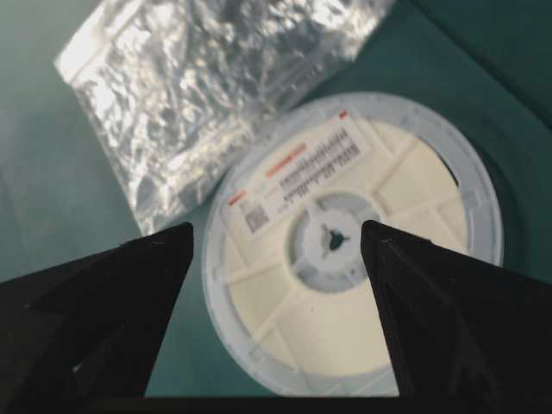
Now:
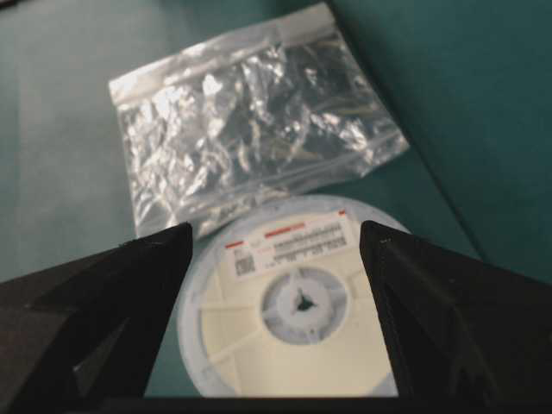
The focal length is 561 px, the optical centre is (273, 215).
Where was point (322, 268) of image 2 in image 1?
[341, 191]
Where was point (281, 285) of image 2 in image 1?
[302, 226]
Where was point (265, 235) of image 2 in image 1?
[267, 175]
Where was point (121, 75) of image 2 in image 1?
[64, 46]
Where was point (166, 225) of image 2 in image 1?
[163, 204]
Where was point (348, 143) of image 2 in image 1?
[325, 24]
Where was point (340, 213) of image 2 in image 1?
[341, 116]
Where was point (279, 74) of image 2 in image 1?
out of view
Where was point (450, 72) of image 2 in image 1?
out of view
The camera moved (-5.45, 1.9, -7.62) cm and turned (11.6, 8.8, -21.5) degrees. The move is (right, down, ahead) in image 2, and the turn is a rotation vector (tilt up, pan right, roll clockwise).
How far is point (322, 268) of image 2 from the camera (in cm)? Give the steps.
Match in image 1: (341, 191)
Lens distortion: small
With the camera's turn undone = (341, 191) rotated by (-11.6, -8.8, 21.5) degrees = (239, 314)
Shift in x = 239 - 322 = -83 px
Pixels from centre = 239 - 273 = -34 px
Depth = (focal length * move right - pixels from centre * move ahead) / shift = (561 * (-5.45) - (-34) * (-7.62)) / (-83) = (-3057.45 - 259.08) / (-83) = -3316.53 / (-83) = 40.0 cm
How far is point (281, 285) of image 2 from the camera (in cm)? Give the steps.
Match in image 1: (302, 226)
Lens distortion: small
With the camera's turn undone = (302, 226) rotated by (-11.6, -8.8, 21.5) degrees = (189, 333)
Shift in x = 189 - 281 = -92 px
Pixels from centre = 189 - 273 = -84 px
Depth = (focal length * move right - pixels from centre * move ahead) / shift = (561 * (-5.45) - (-84) * (-7.62)) / (-92) = (-3057.45 - 640.08) / (-92) = -3697.53 / (-92) = 40.2 cm
